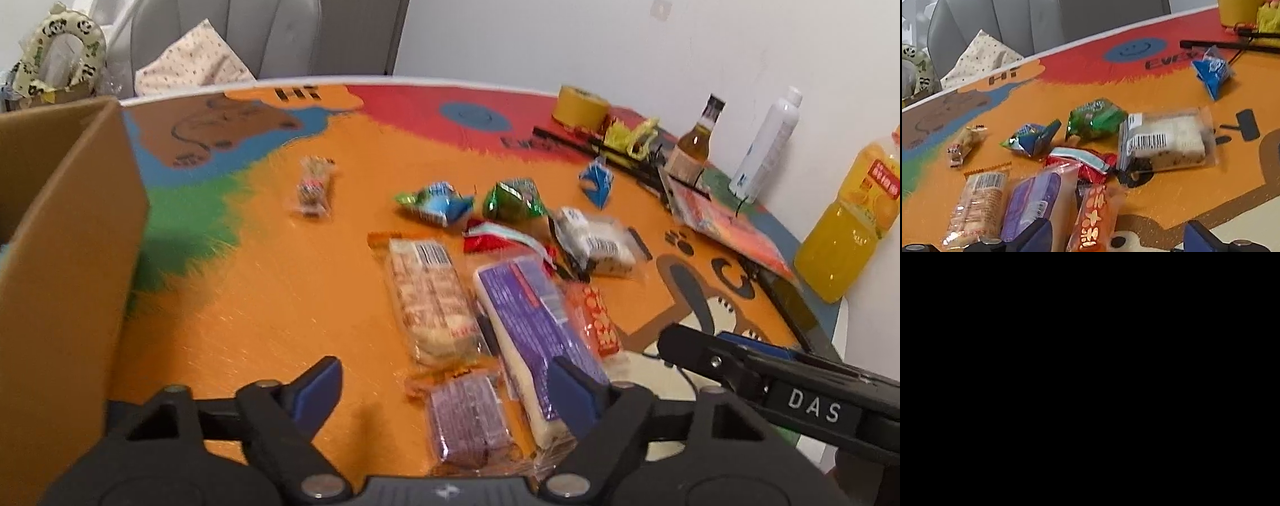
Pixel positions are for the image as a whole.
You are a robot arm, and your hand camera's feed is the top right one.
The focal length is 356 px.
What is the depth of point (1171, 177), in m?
0.270
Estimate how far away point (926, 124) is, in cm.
48.5
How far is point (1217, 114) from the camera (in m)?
0.325
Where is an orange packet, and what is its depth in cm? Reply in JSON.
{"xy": [1094, 226], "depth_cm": 21.5}
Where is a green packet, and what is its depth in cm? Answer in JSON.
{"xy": [1094, 117], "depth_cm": 30.7}
